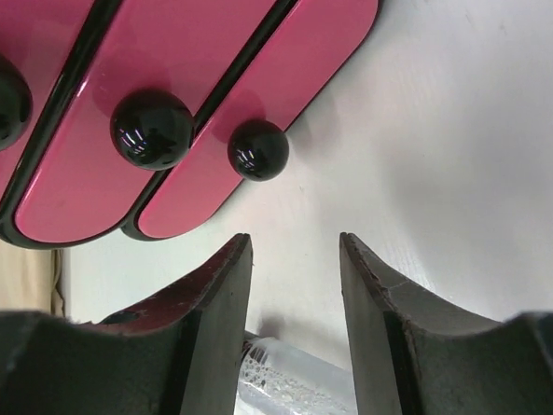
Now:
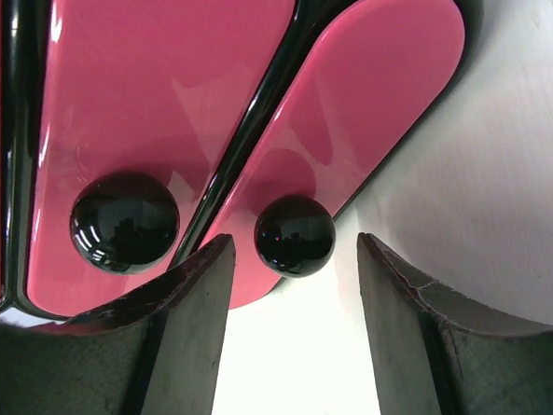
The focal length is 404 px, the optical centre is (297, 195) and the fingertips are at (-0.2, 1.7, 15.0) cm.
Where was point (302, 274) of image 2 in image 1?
[263, 178]
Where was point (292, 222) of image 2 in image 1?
[260, 138]
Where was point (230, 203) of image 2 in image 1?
[211, 125]
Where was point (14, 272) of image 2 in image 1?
[13, 192]
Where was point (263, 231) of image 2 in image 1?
[237, 145]
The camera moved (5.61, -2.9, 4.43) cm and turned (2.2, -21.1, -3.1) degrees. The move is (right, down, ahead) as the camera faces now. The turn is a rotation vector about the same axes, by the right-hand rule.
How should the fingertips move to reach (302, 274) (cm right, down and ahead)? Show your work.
Match in image 1: (263, 178)
Lens distortion: small
With the camera's turn undone = (263, 178) rotated by (-2.2, 21.1, 3.1) degrees = (416, 196)
Disparity in x = 416 - 302 = 114 px
Pixels from centre = 416 - 297 = 119 px
Depth = (focal length * move right - pixels from centre * move ahead) / disparity = (404 * 5.61 - 119 * 4.43) / 114 = (2266.44 - 527.17) / 114 = 1739.27 / 114 = 15.3 cm
Right of the camera = (x - centre x) * depth / focal length = (302 - 297) * 15.3 / 404 = 0.2 cm
Down from the camera = (y - centre y) * depth / focal length = (274 - 195) * 15.3 / 404 = 3.0 cm
Offset = (right, down, depth) - fingertips = (0.2, 3.0, 15.3) - (-0.2, 1.7, 15.0) = (0.4, 1.3, 0.3) cm
Between the fingers? maybe
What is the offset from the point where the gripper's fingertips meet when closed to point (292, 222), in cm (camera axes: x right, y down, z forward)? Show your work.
Match in image 1: (260, 138)
Lens distortion: small
With the camera's turn undone = (260, 138) rotated by (-2.2, 21.1, 3.1) degrees = (414, 154)
Disparity in x = 414 - 292 = 122 px
Pixels from centre = 414 - 297 = 117 px
Depth = (focal length * move right - pixels from centre * move ahead) / disparity = (404 * 5.61 - 117 * 4.43) / 122 = (2266.44 - 518.31) / 122 = 1748.13 / 122 = 14.3 cm
Right of the camera = (x - centre x) * depth / focal length = (292 - 297) * 14.3 / 404 = -0.2 cm
Down from the camera = (y - centre y) * depth / focal length = (222 - 195) * 14.3 / 404 = 1.0 cm
Offset = (right, down, depth) - fingertips = (-0.2, 1.0, 14.3) - (-0.2, 1.7, 15.0) = (0.0, -0.7, -0.7) cm
Between the fingers? yes
